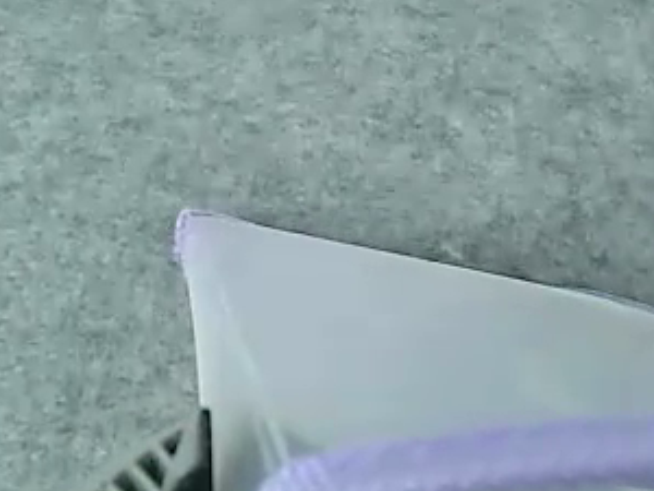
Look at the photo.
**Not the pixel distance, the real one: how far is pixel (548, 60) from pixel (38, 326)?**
Estimated: 19.7 cm.

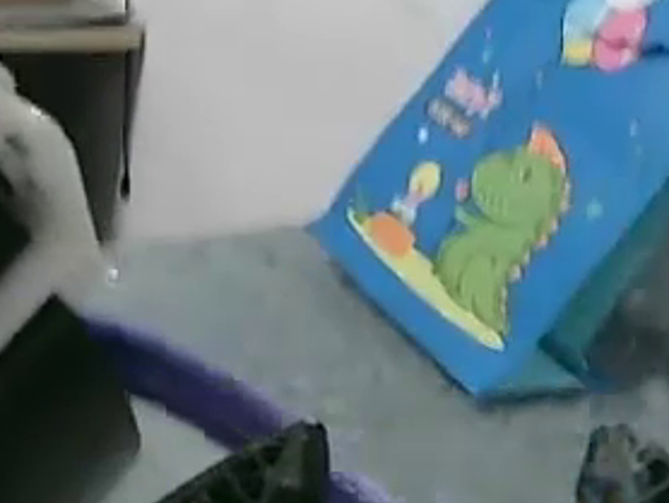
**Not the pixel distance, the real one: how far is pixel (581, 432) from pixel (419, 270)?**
Estimated: 12.8 cm.

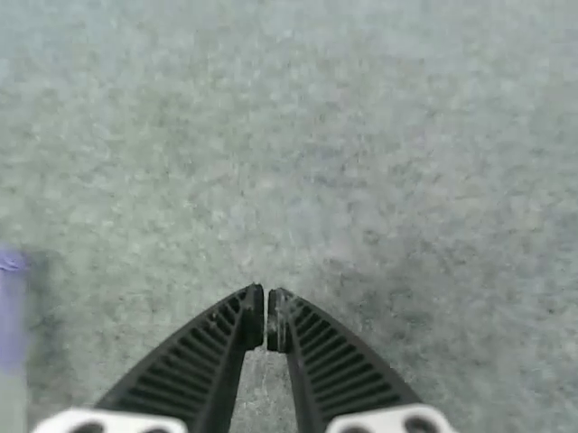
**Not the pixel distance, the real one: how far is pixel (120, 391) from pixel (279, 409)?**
Estimated: 12.4 cm.

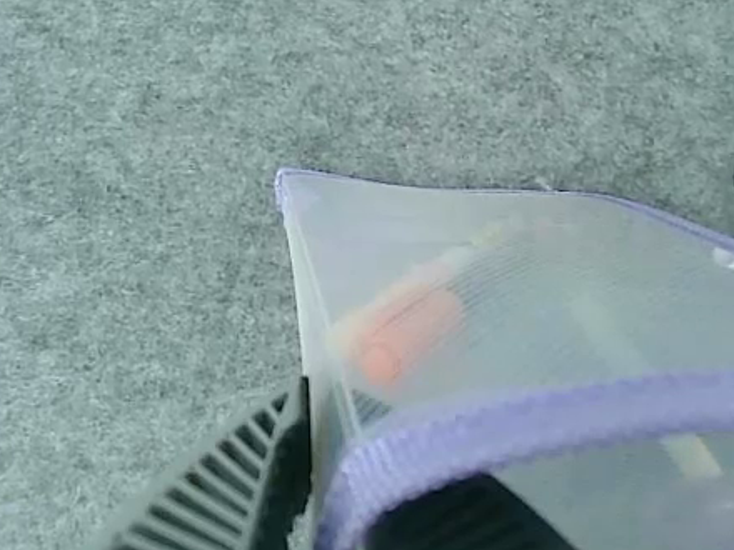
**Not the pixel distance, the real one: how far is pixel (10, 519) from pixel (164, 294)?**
Estimated: 9.4 cm.

